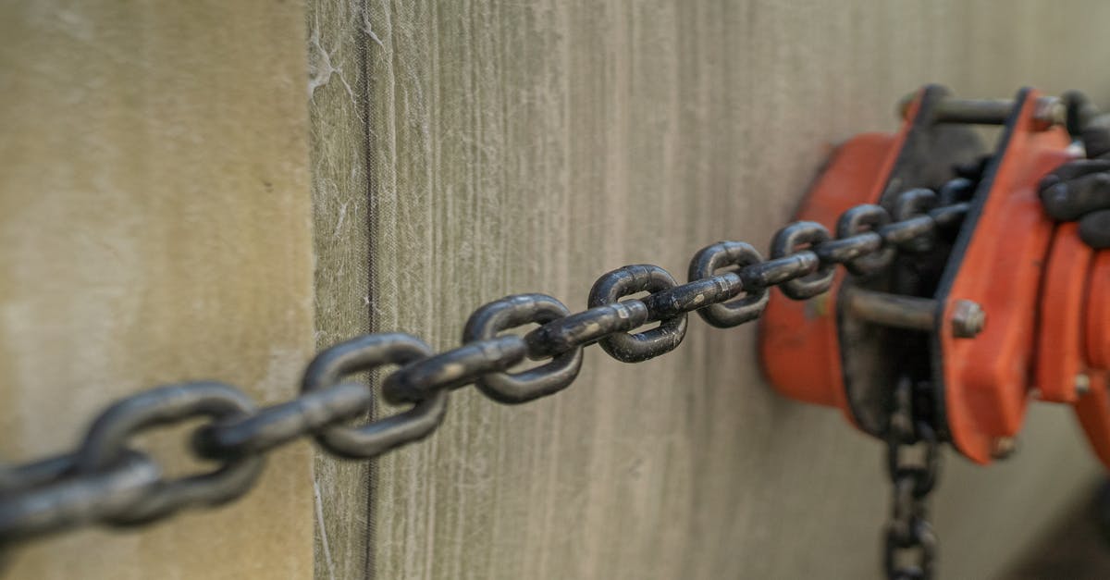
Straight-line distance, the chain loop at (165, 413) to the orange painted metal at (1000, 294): 0.31 m.
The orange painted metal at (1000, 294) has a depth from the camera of 0.44 m.
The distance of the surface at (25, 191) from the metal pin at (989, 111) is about 0.37 m.
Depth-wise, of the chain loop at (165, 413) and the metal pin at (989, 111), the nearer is the chain loop.
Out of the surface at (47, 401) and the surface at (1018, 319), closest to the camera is the surface at (47, 401).
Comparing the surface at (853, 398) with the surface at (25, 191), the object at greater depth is the surface at (853, 398).
